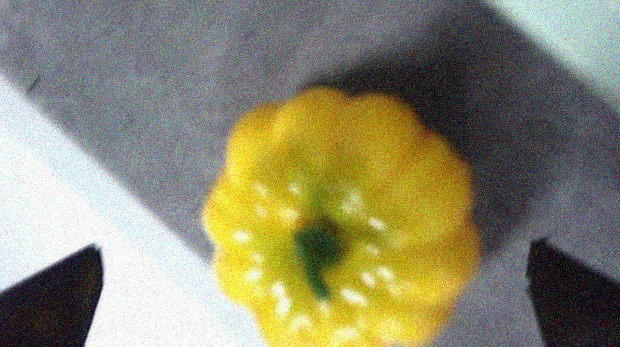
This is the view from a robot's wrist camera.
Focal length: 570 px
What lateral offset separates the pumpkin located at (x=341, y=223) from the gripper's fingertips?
0.6cm right

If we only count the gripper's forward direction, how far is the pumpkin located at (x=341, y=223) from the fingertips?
2.9cm

